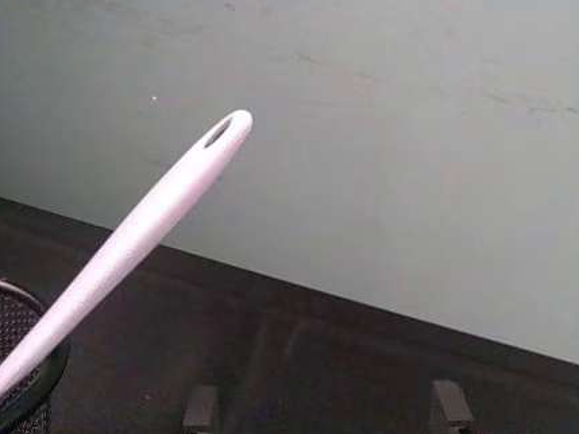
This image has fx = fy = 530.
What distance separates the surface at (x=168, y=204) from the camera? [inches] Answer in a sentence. Measured from the camera, the surface at (x=168, y=204) is 6.1 in away.
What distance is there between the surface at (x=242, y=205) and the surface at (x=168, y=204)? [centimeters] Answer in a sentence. The Euclidean distance from the surface at (x=242, y=205) to the surface at (x=168, y=204) measures 58.6 cm.
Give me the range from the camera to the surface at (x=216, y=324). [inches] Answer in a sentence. The surface at (x=216, y=324) is at a depth of 13.9 in.
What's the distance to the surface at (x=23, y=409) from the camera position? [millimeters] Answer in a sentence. Along the camera's viewing axis, the surface at (x=23, y=409) is 146 mm out.
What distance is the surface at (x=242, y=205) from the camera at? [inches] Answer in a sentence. The distance from the camera to the surface at (x=242, y=205) is 29.1 in.
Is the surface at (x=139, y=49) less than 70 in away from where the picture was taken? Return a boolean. True
